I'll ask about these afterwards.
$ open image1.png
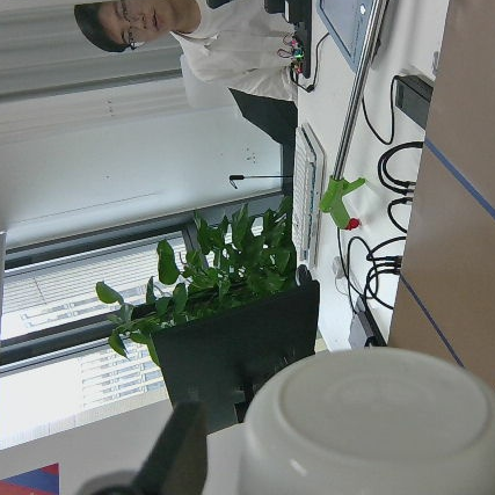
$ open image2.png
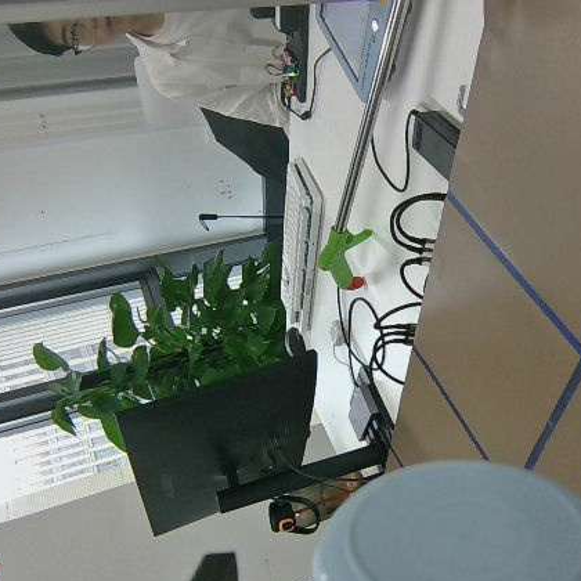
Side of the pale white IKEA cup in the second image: right.
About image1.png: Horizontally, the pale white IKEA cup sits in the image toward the right.
